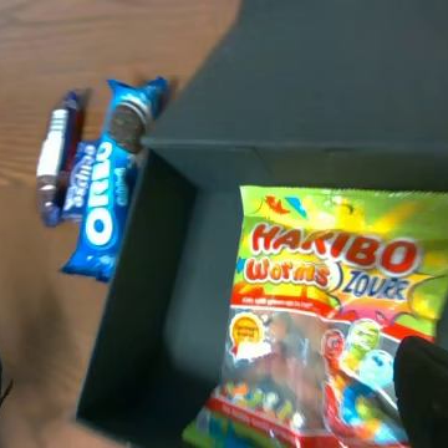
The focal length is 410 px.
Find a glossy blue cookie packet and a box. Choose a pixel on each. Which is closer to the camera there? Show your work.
Glossy blue cookie packet: at (133, 110), depth ≈ 34.8 cm
Box: at (346, 93), depth ≈ 23.0 cm
Compare the depths: 23.0 < 34.8
Closer: box
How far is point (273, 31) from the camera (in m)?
0.326
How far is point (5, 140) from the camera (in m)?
0.493
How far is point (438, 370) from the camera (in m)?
0.080
